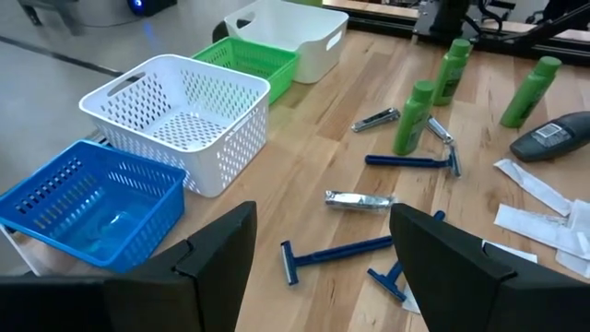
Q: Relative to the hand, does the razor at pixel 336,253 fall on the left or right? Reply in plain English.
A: Aligning the TCP with the razor at pixel 336,253 requires a shift to the right.
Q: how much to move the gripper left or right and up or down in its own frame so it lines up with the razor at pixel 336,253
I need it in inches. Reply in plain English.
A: The alignment correction needed for the razor at pixel 336,253 in the gripper's frame is 1.1 in right and 4.9 in down.
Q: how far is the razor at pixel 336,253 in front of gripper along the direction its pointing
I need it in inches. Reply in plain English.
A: The forward offset of the razor at pixel 336,253 from the gripper's fingertips along the tool axis is 6.0 in.
